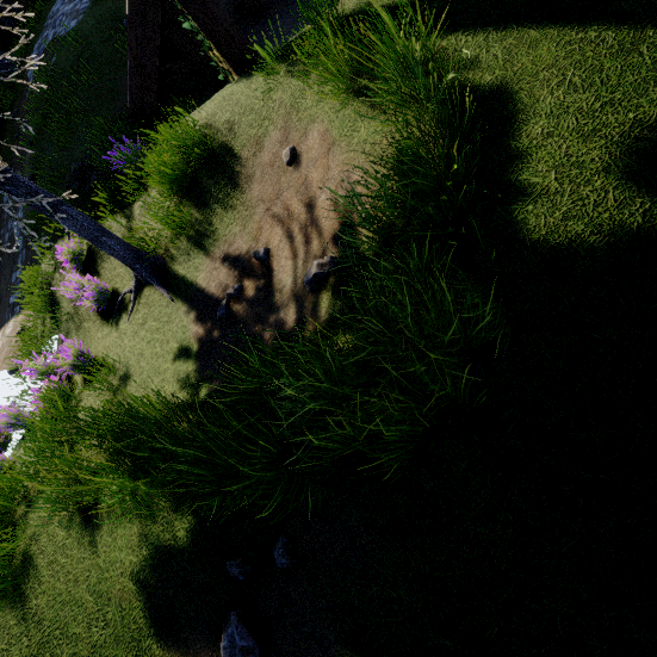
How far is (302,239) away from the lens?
418 centimetres

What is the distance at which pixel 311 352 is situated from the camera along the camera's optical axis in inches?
109

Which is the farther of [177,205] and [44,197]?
[177,205]

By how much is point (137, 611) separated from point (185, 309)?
340 centimetres

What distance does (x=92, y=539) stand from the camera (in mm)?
3959

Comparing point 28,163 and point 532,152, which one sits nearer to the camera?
point 532,152

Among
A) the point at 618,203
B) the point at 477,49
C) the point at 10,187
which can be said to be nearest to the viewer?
the point at 618,203

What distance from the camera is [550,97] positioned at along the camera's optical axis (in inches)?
100

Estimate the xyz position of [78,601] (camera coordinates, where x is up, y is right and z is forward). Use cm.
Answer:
(-268, -246, 376)

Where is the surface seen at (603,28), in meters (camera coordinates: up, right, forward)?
(1.98, 1.82, 2.51)

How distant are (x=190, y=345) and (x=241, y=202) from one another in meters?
2.01

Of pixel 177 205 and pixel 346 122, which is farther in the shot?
pixel 177 205

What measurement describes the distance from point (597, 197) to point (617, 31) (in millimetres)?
1182

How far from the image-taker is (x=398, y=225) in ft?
10.2

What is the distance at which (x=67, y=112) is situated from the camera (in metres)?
9.81

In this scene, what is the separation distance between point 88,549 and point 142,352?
2582 millimetres

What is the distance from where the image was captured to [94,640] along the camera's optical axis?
3522 mm

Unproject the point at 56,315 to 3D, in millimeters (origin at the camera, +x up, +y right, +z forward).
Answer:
(257, -5469, 7847)

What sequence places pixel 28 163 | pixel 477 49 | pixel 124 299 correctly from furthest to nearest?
pixel 28 163 → pixel 124 299 → pixel 477 49

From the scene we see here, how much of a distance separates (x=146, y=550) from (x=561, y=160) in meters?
4.55

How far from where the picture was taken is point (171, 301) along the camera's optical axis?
5.67 m

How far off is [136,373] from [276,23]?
766 centimetres

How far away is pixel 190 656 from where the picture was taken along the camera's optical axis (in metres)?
3.01
